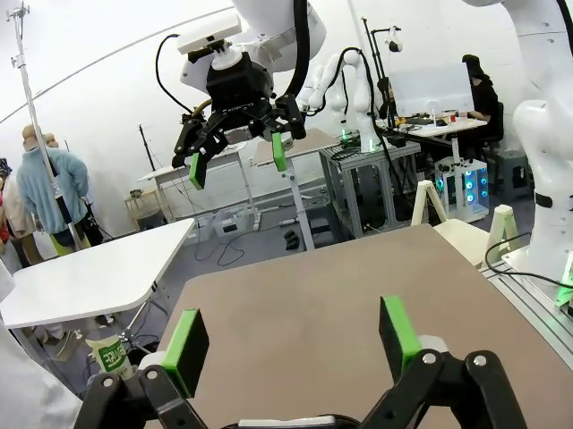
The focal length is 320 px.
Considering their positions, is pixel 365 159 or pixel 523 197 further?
pixel 523 197

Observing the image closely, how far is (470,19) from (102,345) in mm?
4419

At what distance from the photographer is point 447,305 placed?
18.19 inches

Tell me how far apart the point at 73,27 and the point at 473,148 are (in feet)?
16.846

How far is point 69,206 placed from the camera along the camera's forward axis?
210.0 cm

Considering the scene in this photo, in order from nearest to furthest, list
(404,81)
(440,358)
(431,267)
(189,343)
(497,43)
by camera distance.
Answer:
(440,358) → (189,343) → (431,267) → (404,81) → (497,43)

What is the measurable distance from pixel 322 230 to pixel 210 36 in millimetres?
2391

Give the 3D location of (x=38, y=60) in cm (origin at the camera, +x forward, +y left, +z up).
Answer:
(329.9, 365.5, 236.5)

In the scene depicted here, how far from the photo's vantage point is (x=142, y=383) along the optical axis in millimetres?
98

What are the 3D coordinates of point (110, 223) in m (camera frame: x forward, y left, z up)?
(4.292, 2.620, -0.032)

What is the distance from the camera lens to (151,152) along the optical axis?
3944 millimetres

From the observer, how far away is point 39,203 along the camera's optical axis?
2037mm

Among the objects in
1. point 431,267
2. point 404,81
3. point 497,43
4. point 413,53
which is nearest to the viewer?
point 431,267

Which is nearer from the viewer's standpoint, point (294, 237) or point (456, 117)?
point (456, 117)

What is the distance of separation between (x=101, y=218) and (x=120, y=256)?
12.704 feet

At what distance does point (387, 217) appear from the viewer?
7.566ft

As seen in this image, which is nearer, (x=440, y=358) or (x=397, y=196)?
(x=440, y=358)

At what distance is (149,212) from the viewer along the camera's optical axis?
12.500 ft

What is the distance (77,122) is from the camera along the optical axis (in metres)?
3.720

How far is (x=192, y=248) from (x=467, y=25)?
13.484 feet

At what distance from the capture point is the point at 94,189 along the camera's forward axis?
4.090 m

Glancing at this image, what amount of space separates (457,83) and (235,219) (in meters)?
2.700

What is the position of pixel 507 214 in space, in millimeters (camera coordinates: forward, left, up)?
(752, -598, 21)
